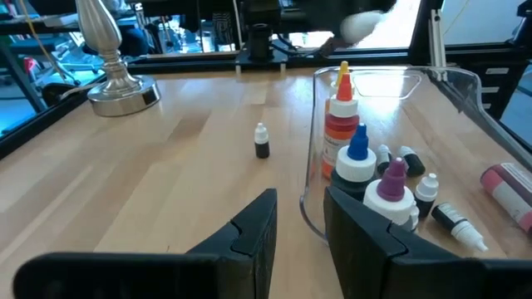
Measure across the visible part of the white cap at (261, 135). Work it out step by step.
Actual size ≈ 2.7 cm
Edges: (261, 123), (261, 144)
Apparent size = 144 - 123 = 21 px
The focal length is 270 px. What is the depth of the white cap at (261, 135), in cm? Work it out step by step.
Distance from the camera = focal length · actual size / apparent size = 270 · 2.7 / 21 = 34.7 cm
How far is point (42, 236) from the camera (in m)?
0.28
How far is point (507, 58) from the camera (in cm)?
60.0
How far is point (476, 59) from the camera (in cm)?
60.9
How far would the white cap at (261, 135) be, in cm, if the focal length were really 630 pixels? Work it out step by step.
Distance from the camera = focal length · actual size / apparent size = 630 · 2.7 / 21 = 81.0 cm
